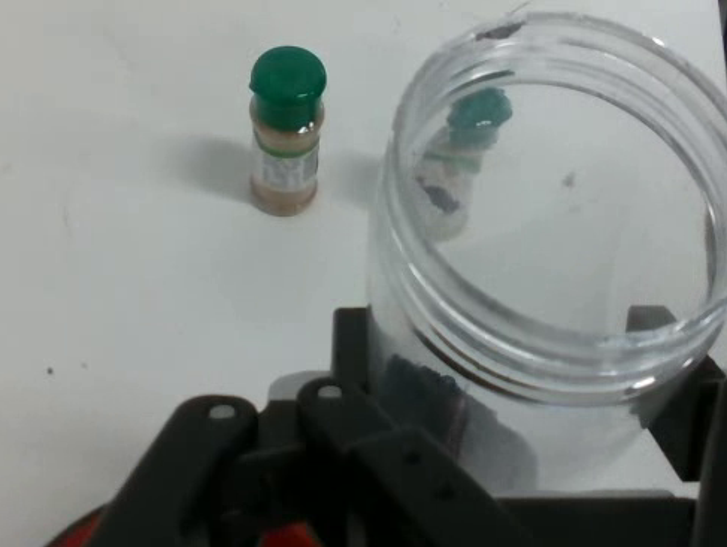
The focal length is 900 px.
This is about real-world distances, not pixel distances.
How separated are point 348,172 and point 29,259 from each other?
0.601ft

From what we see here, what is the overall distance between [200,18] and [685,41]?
1.062 feet

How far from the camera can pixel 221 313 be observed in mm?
477

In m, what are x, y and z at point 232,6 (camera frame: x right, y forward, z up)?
(-0.085, 0.581, 0.173)

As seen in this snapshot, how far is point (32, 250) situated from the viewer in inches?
18.97

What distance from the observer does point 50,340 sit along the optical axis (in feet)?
1.51

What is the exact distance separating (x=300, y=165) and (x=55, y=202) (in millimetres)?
140

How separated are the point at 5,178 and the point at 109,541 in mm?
435

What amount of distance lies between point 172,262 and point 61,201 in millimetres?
72

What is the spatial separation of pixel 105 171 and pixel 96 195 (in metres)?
0.02

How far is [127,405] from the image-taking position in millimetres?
448

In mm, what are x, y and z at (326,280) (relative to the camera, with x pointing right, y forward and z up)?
(-20, 494, -4)

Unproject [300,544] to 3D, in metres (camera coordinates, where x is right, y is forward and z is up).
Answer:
(-0.026, 0.372, -0.111)

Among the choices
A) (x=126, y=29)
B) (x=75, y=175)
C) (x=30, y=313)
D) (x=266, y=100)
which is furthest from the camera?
(x=126, y=29)

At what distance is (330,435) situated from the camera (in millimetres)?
132

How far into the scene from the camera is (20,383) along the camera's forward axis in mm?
447

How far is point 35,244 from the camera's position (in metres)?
0.48

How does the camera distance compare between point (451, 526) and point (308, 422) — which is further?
point (308, 422)

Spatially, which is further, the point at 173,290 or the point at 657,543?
the point at 173,290

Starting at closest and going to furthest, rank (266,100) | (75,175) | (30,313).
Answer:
(266,100) < (30,313) < (75,175)

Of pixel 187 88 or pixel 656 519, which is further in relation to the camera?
pixel 187 88

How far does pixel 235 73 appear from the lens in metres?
0.56

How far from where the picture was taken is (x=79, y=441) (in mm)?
437
